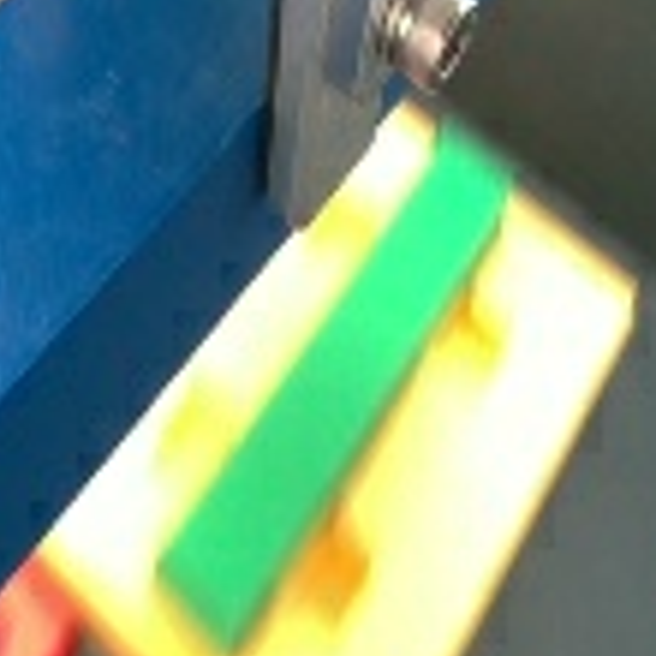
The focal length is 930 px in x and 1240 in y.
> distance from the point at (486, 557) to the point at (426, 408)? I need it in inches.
2.0 in
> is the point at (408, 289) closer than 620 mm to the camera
yes
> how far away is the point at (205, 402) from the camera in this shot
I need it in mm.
389 mm
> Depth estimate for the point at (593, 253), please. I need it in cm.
52.1 cm
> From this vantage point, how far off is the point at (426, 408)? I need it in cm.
40.4 cm
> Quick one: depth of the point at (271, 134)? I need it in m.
0.125 m
